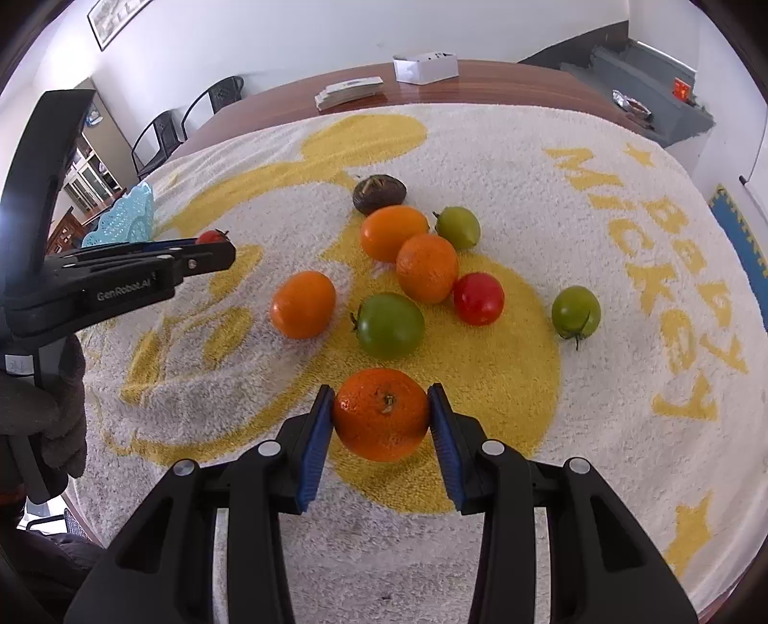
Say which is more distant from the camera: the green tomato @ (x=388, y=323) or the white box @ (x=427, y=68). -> The white box.
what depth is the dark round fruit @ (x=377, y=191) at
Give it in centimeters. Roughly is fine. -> 20 centimeters.
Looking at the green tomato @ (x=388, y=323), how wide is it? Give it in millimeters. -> 34 millimeters.
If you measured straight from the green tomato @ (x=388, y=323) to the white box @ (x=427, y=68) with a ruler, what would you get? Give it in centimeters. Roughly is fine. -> 50 centimeters.
